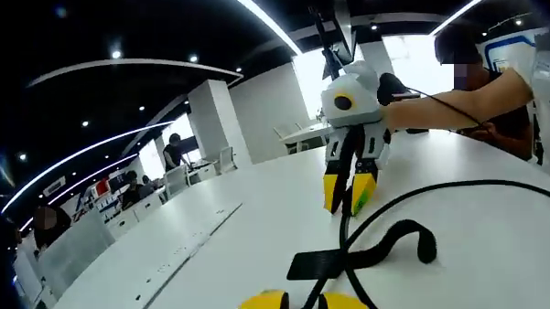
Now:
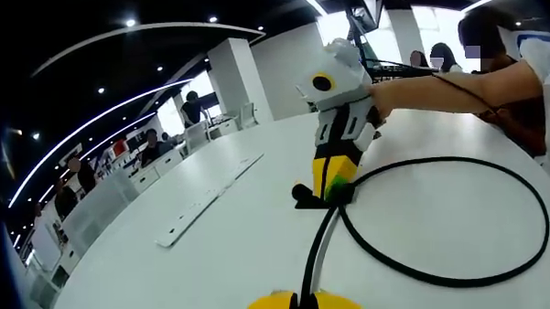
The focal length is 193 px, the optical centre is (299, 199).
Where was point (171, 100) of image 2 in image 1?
[152, 142]
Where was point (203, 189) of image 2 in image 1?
[178, 242]
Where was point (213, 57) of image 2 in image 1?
[193, 99]
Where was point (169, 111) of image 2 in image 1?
[151, 154]
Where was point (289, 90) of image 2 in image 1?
[267, 134]
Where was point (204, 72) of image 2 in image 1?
[184, 115]
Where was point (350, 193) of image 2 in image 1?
moved
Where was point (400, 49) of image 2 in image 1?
hidden
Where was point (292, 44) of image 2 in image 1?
[269, 85]
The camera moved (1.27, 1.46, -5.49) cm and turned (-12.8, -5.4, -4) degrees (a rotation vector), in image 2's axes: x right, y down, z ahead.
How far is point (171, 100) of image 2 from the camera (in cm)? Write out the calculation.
Match in image 1: (152, 142)
Lens distortion: too large to triangulate
Depth ~ 515.0 cm
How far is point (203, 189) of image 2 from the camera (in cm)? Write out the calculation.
Match in image 1: (178, 242)
Lens distortion: too large to triangulate
Depth ~ 36.6 cm
